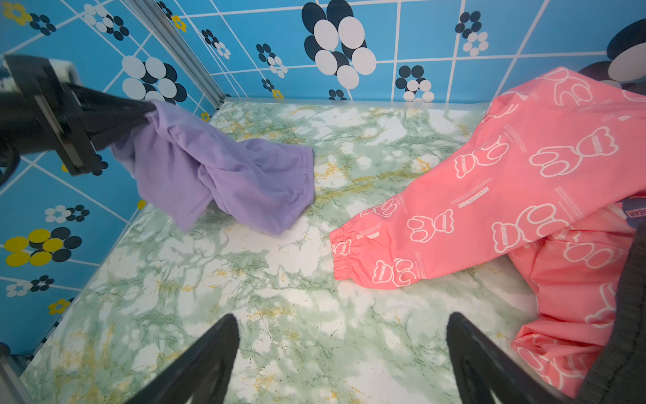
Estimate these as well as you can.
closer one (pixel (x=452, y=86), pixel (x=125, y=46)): pixel (x=452, y=86)
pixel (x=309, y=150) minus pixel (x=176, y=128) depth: 0.183 metres
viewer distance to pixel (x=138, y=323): 0.407 metres
